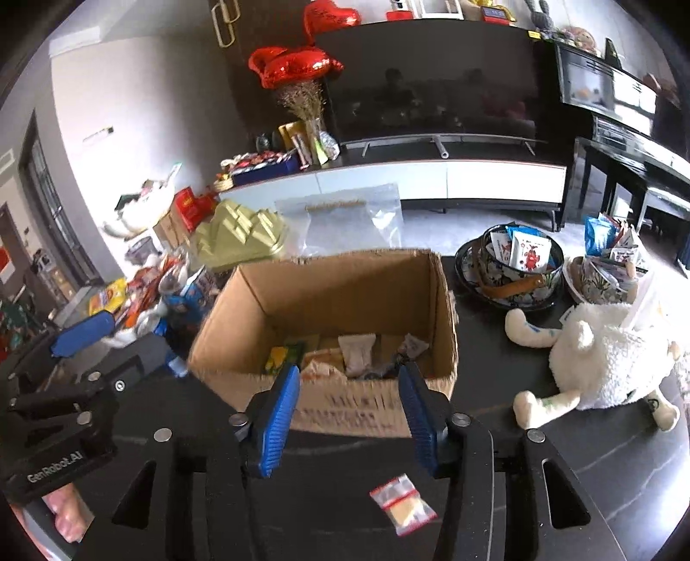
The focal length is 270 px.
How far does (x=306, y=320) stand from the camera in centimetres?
36.2

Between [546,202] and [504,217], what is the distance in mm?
282

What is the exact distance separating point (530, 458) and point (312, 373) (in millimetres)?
267

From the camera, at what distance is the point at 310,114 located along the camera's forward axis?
1.22 meters

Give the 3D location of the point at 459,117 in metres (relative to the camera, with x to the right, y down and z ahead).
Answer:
(0.604, -0.981, 1.121)

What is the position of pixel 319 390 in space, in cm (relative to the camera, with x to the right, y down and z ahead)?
(-2.2, 6.8, 18.4)

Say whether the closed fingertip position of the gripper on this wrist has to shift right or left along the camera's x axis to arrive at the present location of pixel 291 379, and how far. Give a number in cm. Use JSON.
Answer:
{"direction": "left", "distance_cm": 2.5}

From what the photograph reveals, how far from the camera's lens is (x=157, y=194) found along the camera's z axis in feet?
1.24

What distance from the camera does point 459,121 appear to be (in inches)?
44.85

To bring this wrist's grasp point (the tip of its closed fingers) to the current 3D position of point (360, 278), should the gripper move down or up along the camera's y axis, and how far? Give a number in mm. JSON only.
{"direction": "up", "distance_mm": 57}

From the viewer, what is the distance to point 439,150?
1143mm

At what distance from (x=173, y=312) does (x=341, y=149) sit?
1.40 m

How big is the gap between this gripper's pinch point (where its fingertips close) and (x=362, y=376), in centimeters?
19.6

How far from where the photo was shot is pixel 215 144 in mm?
2495

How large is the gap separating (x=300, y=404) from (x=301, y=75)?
1.33m

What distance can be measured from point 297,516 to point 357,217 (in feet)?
1.35

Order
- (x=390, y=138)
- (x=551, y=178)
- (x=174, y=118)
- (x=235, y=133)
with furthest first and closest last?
1. (x=235, y=133)
2. (x=174, y=118)
3. (x=390, y=138)
4. (x=551, y=178)

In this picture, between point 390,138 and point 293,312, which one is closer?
point 293,312

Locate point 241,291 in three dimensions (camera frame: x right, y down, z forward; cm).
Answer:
(-13.5, -0.7, 31.4)

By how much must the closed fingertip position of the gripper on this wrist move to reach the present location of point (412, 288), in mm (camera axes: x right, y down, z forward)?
(70, -46, 166)

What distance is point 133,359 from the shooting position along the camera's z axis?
93 mm

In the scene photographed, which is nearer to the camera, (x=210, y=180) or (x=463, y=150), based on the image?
(x=463, y=150)

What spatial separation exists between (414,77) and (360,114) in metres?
0.38

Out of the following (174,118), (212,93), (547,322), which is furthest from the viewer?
(212,93)

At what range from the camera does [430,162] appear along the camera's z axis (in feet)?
3.56

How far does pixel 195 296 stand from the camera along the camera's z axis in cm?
36.4

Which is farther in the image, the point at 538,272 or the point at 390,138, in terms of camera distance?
the point at 390,138
